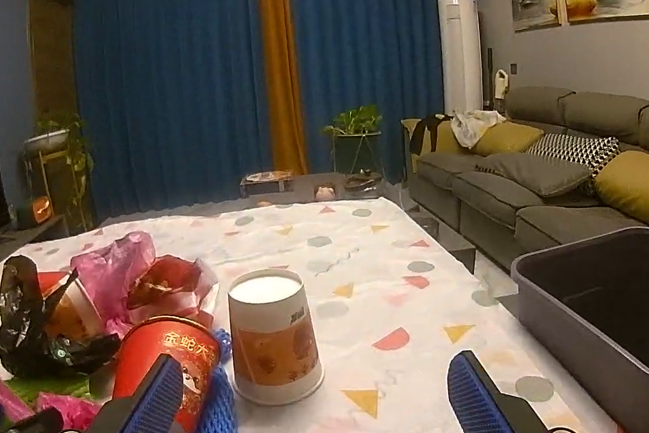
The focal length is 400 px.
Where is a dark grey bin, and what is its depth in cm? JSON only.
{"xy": [588, 292], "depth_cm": 36.4}
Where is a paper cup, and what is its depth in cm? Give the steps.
Location: (278, 367)
Opposite edges: (268, 269), (281, 404)
Size in the image = sqrt((281 - 268)^2 + (404 - 269)^2) = 136 px
Actual size ≈ 9.8 cm
Depth = focal length * actual size / size in the image = 400 * 9.8 / 136 = 28.8 cm
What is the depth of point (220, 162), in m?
3.27
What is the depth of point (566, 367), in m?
0.26
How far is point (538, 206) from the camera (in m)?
1.47
